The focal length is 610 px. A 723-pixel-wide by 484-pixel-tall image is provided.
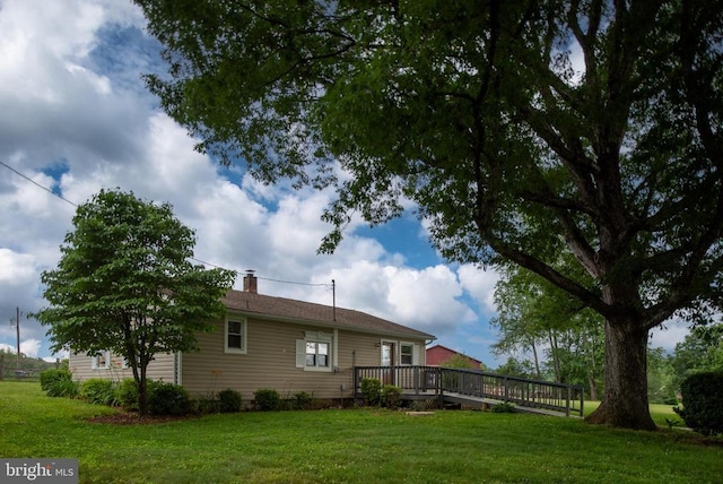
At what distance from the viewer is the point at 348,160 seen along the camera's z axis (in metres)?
13.9

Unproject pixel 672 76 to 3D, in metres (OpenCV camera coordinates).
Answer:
(5.11, -2.72, 10.09)

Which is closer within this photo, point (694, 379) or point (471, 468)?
point (471, 468)

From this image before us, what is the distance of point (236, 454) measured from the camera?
896 centimetres

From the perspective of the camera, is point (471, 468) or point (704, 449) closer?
point (471, 468)

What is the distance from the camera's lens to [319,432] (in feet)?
39.4

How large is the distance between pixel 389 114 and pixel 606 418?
994 cm

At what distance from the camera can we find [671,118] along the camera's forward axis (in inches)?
426

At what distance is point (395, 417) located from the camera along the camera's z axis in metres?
16.2

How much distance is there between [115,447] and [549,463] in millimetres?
6666

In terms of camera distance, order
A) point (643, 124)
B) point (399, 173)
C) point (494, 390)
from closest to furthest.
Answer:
point (399, 173)
point (643, 124)
point (494, 390)

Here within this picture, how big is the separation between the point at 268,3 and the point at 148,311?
330 inches

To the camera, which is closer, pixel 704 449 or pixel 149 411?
pixel 704 449

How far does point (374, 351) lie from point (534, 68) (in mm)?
15653

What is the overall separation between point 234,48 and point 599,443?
30.7 ft

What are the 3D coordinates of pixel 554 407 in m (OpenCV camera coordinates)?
(5.85, 5.03, 18.66)

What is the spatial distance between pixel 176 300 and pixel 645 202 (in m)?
11.5

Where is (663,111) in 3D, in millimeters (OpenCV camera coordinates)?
(5227, -2257, 10625)

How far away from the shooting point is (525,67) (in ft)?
31.9

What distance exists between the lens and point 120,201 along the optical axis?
1547 cm

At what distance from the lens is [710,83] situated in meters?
10.2

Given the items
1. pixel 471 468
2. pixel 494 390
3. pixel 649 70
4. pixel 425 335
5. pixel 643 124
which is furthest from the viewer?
pixel 425 335

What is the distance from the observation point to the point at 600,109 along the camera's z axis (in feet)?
34.4
